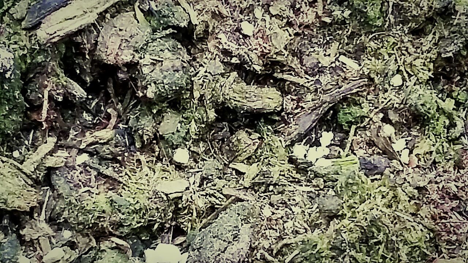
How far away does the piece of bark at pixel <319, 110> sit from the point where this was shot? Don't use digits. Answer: forty-two centimetres
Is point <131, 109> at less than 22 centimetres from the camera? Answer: no
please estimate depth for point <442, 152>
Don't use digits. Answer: forty-one centimetres
